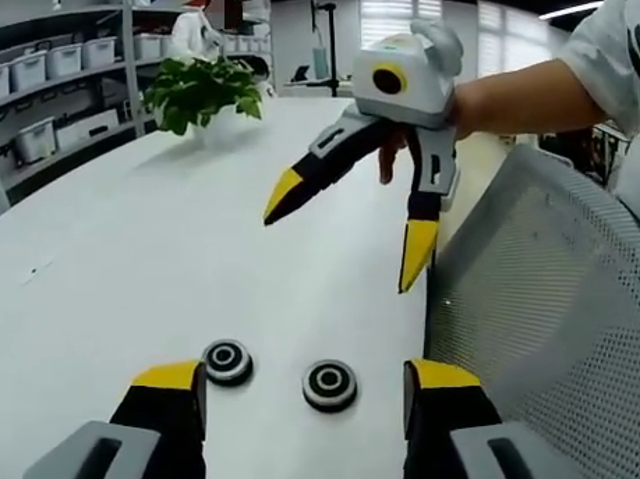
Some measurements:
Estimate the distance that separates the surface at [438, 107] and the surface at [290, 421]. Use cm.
26.1 centimetres

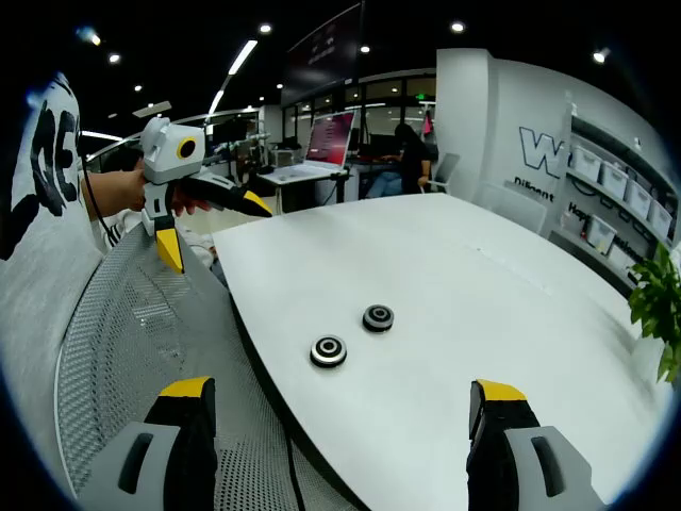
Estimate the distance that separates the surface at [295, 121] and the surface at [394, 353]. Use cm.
483.3 centimetres

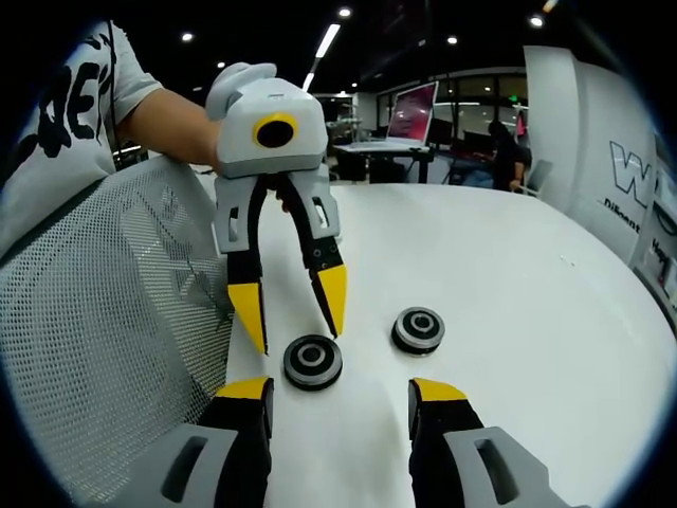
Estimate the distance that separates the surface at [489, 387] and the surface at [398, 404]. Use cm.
7.9 centimetres

